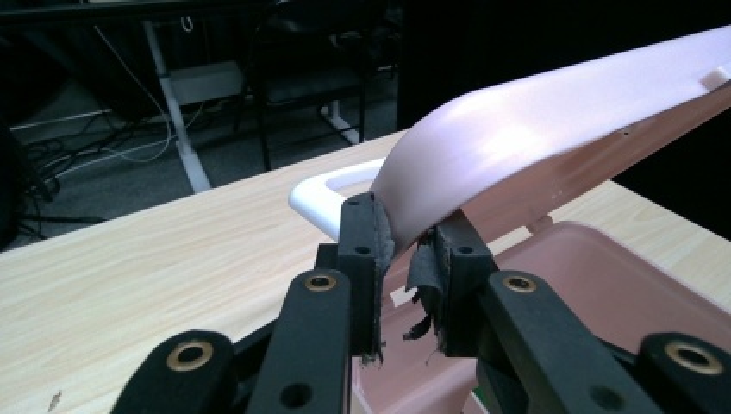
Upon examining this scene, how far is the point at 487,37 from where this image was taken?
964 millimetres

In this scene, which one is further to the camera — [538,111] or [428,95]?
[428,95]

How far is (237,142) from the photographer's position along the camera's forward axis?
5.867 feet

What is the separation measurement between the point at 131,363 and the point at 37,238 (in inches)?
51.67

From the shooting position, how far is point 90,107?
1.769 m

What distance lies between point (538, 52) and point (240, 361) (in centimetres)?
98.4

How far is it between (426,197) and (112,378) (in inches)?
13.64

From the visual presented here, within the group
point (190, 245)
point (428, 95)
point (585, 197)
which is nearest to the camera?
point (190, 245)

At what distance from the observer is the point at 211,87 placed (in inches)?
60.86

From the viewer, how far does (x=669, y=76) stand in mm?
107

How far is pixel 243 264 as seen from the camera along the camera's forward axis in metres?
0.409

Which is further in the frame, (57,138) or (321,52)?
(57,138)

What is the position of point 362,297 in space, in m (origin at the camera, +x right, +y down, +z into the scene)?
(-0.001, 0.019, 0.077)

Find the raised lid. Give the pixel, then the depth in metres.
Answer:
(554, 130), 0.087 metres

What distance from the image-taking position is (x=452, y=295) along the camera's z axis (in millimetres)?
78

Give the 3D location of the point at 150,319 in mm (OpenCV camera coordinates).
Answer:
(-203, 107, 352)

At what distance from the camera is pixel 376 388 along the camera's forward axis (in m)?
0.277

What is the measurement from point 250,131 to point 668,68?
1910 millimetres
